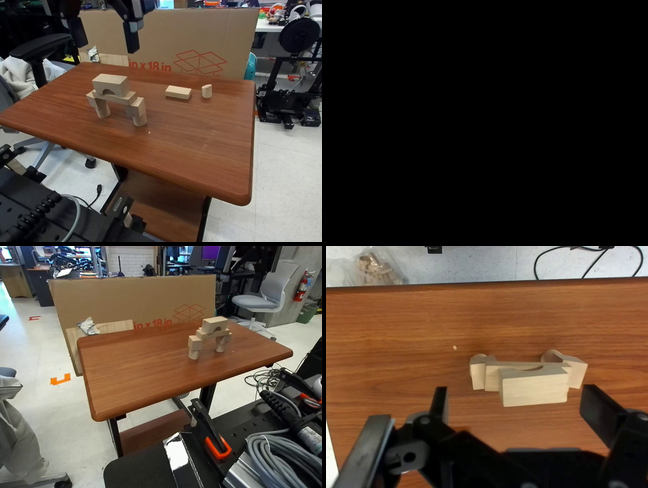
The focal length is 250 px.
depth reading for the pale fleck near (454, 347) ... 34.5 cm.
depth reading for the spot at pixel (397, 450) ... 10.7 cm.
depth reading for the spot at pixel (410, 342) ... 33.7 cm.
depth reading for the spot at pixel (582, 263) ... 106.1 cm.
